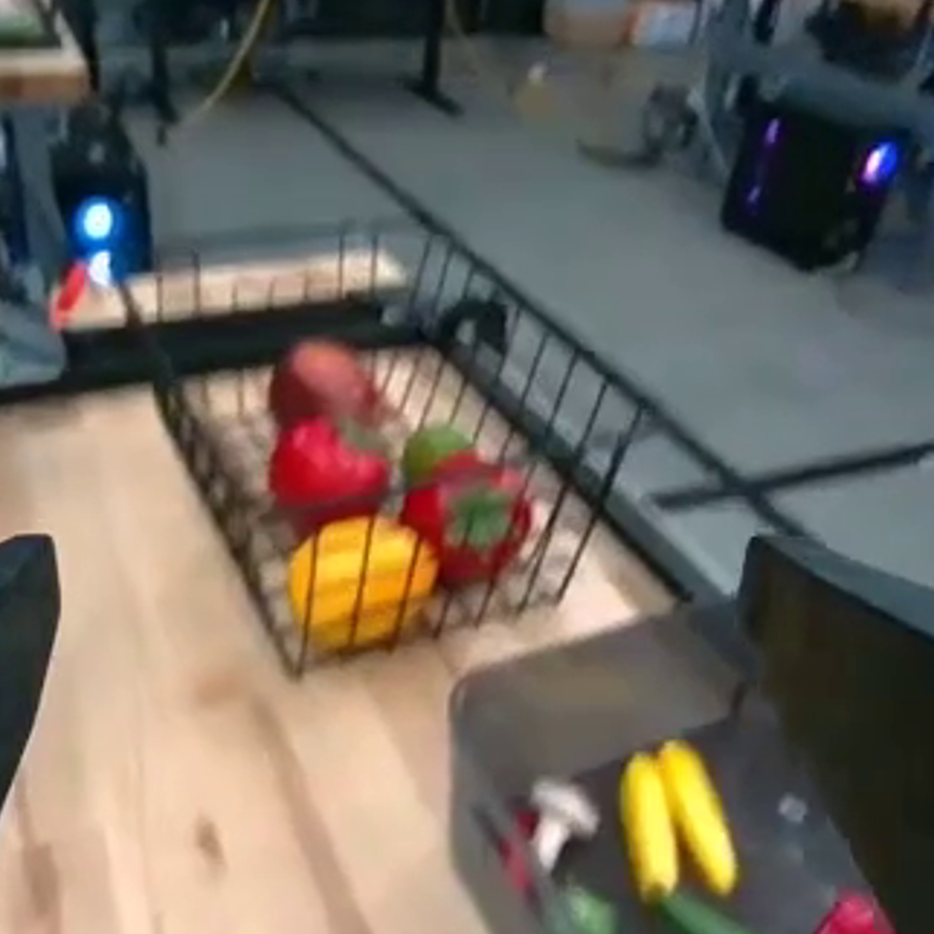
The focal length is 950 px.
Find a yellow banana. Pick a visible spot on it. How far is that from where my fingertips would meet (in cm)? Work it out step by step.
Where the fingertips would meet: pixel (428, 588), depth ≈ 10.9 cm
Yellow banana: pixel (697, 810), depth ≈ 38.7 cm
Forward = object depth - fingertip depth = 38.7 - 10.9 = 27.8 cm
Right of the fingertips ≈ 13.8 cm
Down from the fingertips ≈ 13.9 cm
Straight-line distance = √(forward² + right² + down²) = √(27.8² + 13.8² + 13.9²) = 34.0 cm
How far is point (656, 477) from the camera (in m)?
2.066
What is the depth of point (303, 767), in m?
0.419
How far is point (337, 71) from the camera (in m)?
4.800
